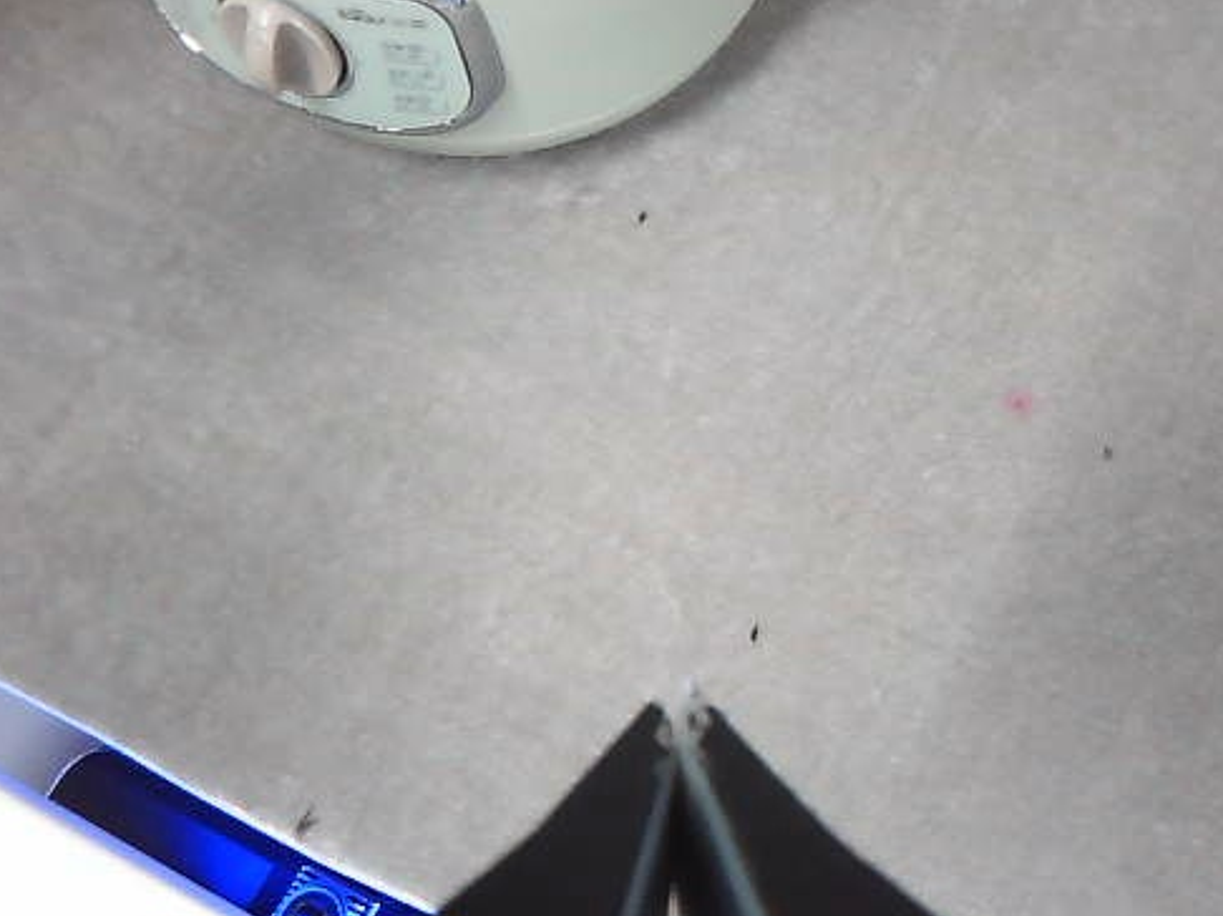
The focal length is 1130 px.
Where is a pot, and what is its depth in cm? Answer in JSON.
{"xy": [456, 23], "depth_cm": 34.0}
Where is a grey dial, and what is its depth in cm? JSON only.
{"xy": [280, 41], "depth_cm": 34.3}
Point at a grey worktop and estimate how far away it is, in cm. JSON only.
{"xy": [1073, 288], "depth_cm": 44.3}
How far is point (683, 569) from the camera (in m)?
0.41
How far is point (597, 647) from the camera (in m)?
0.40
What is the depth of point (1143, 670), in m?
0.41
